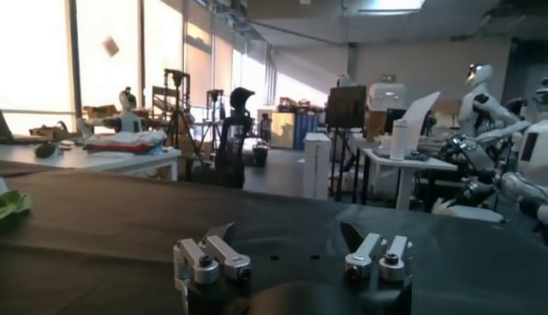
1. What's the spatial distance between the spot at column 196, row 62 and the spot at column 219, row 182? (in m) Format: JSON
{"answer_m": 5.09}
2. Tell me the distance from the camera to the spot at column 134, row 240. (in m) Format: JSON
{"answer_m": 0.42}
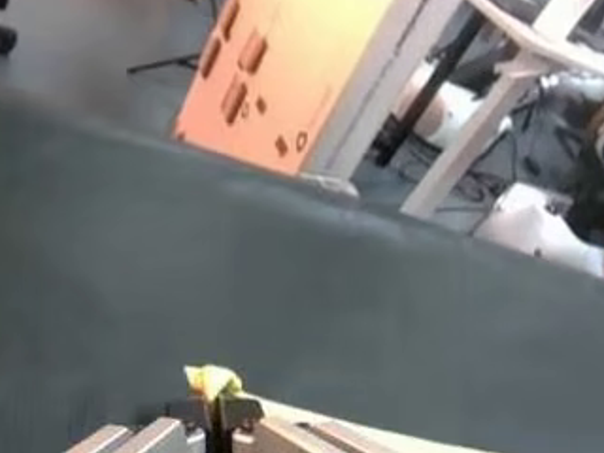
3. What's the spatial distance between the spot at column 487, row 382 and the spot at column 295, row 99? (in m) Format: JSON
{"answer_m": 0.94}
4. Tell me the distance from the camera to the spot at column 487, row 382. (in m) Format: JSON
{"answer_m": 0.35}
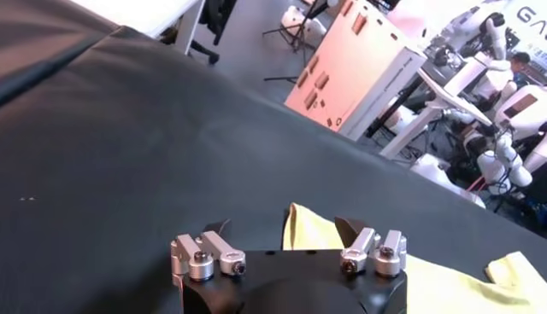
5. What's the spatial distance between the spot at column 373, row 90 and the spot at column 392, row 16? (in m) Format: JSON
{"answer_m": 1.87}
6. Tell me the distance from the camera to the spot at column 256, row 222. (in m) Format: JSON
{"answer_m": 0.26}
